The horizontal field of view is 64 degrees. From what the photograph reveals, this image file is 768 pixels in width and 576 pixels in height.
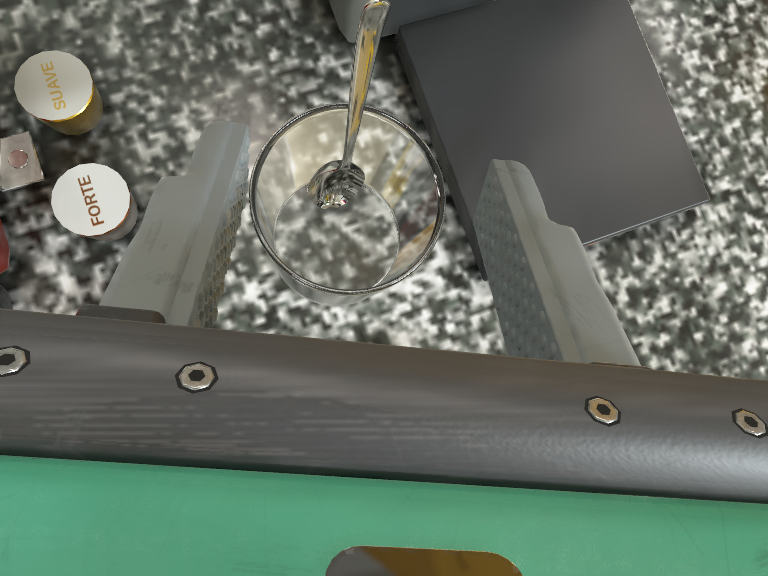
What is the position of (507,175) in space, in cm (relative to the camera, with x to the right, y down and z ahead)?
(3.1, -2.8, 15.3)

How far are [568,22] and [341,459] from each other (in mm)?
354

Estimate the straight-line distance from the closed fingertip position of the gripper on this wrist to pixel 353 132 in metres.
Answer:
0.103

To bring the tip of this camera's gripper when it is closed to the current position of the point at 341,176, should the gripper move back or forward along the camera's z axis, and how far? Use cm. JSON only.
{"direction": "forward", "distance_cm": 15.0}

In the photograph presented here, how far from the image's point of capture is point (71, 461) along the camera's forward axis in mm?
62

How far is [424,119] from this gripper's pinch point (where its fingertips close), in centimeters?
20.1

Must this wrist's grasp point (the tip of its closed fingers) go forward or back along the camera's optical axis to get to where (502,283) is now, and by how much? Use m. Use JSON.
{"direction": "back", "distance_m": 0.021}

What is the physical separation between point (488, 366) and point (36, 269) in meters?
0.302

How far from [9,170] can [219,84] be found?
117 mm

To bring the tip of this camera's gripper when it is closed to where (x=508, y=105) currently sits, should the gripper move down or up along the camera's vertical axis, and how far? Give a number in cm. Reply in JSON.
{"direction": "up", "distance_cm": 7.2}

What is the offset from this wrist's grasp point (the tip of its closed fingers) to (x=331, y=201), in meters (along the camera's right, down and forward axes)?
(-0.024, -0.016, 0.164)

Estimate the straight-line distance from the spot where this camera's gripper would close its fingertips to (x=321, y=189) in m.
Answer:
0.159

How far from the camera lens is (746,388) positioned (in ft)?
0.283

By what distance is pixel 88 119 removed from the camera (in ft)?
1.029

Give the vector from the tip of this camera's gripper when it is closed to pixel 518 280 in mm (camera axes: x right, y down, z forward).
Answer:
(33, 28, -32)

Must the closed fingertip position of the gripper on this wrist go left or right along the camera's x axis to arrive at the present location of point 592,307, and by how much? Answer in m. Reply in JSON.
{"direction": "right", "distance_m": 0.044}

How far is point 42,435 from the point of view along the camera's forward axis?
0.205ft

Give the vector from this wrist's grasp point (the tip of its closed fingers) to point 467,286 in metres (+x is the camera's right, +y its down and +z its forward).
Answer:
(0.051, 0.029, 0.183)

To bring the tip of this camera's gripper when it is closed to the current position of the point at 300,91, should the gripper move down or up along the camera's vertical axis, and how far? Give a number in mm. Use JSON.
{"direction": "up", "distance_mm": 81}

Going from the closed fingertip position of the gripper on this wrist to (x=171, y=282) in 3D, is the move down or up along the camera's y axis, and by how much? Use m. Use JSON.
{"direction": "down", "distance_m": 0.029}
